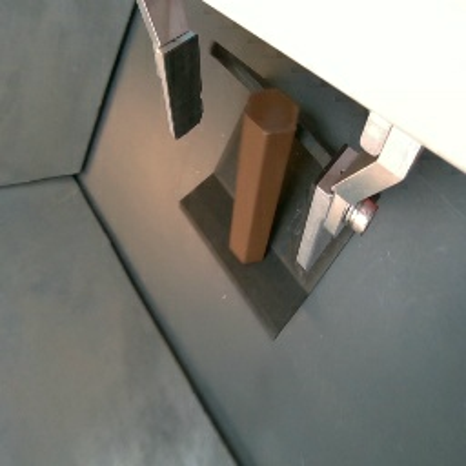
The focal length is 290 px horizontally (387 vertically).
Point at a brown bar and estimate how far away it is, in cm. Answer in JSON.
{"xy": [270, 117], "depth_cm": 15.6}
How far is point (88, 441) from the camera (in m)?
0.283
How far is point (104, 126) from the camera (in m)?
0.357
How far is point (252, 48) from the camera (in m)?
0.246
